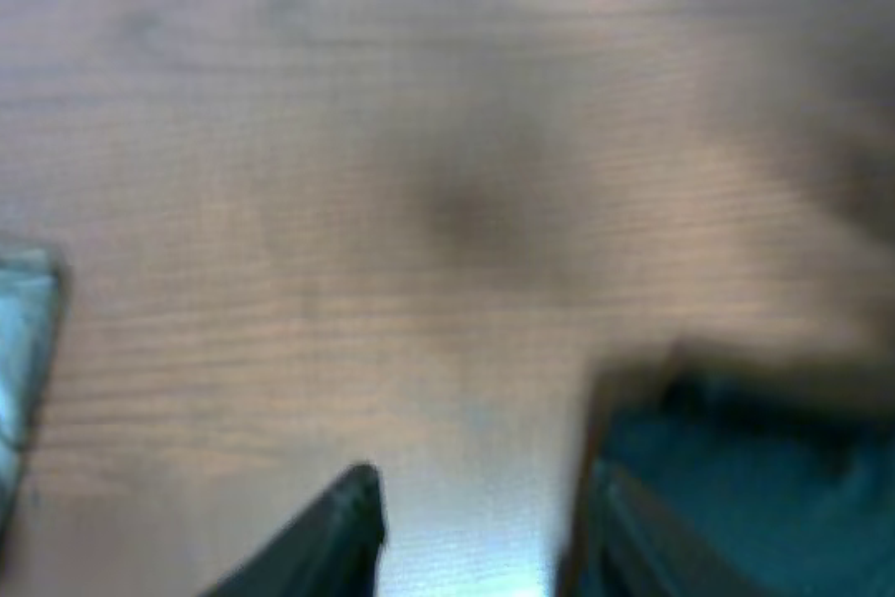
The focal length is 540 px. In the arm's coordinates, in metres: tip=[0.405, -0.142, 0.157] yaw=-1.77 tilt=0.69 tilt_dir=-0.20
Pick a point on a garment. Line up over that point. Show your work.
Garment: pixel (5, 279)
Spot straight below the gripper: (480, 451)
Error right in the picture ≈ -0.233 m
Error up in the picture ≈ 0.078 m
Picture right, in the arm's axes = (cos(yaw), sin(yaw)) = (cos(-1.77), sin(-1.77)) = (-0.198, -0.980)
Picture up, in the arm's axes = (-sin(yaw), cos(yaw)) = (0.980, -0.198)
Move = error right × picture right + error up × picture up = -0.233 × (-0.198, -0.980) + 0.078 × (0.980, -0.198) = (0.123, 0.213) m
Target = tip + move = (0.405, -0.142) + (0.123, 0.213) = (0.528, 0.071) m
Length of the move = √(0.123² + 0.213²) = 0.246 m
Already lined up (within 0.02 m)? 0.246 ≥ 0.02, so no
